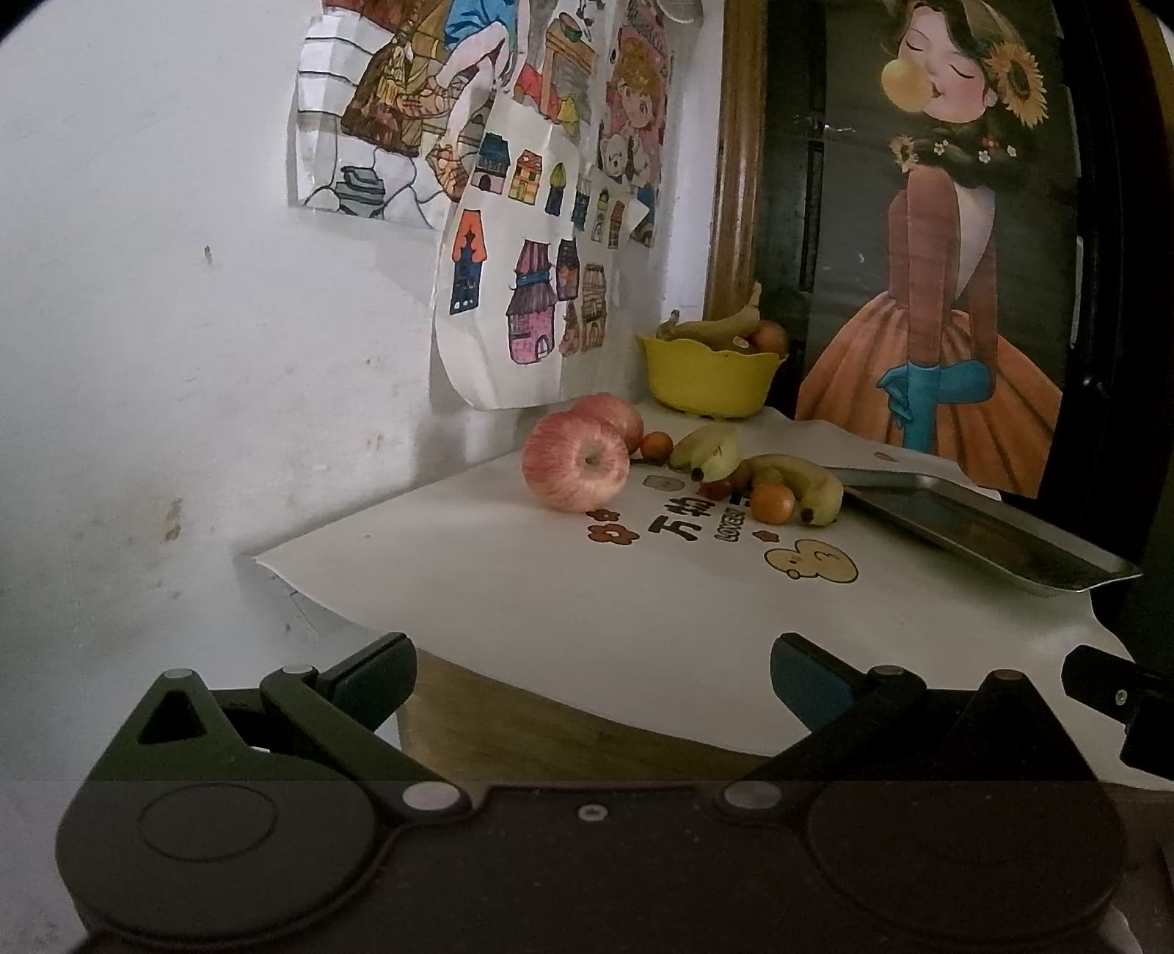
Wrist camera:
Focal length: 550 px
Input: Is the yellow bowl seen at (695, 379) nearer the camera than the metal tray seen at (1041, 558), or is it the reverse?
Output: metal tray
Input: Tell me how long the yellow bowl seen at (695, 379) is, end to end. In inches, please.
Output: 6.6
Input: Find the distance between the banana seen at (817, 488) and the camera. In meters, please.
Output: 0.379
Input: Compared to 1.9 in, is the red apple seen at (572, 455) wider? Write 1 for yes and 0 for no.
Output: 1
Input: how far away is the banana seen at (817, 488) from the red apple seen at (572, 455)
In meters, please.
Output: 0.185
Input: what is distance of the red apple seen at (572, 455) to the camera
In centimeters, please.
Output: 32.4
